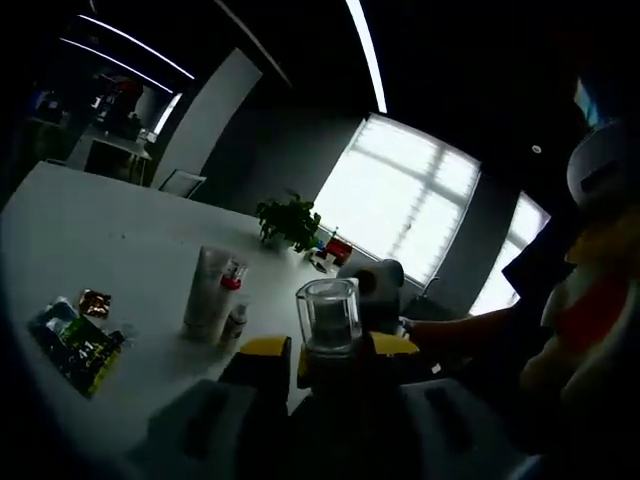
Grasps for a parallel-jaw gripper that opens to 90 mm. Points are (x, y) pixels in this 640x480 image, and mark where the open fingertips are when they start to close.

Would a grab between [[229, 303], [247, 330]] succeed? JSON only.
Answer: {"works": false, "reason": "blocked"}

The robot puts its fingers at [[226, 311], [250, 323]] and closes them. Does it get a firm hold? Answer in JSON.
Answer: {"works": true}

